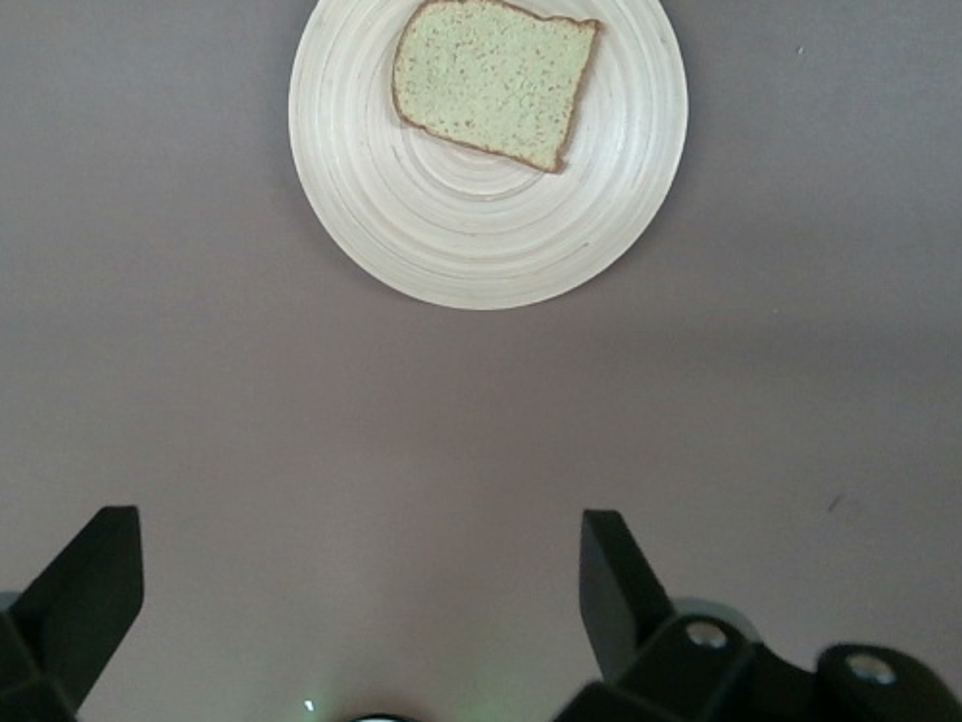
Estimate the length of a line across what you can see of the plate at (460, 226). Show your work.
Physical span ≈ 29.9 cm
Opposite edges: (289, 106), (685, 106)
Span in the image = 685 - 289 = 396 px
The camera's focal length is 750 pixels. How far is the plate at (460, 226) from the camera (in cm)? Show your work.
Depth = focal length × physical span / span in the image = 750 × 29.9 / 396 = 56.6 cm
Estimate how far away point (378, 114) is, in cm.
59.4
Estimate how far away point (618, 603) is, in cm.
12.2
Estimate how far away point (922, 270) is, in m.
0.585
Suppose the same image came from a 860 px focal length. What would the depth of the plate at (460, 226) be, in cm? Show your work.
Depth = focal length × physical span / span in the image = 860 × 29.9 / 396 = 64.9 cm
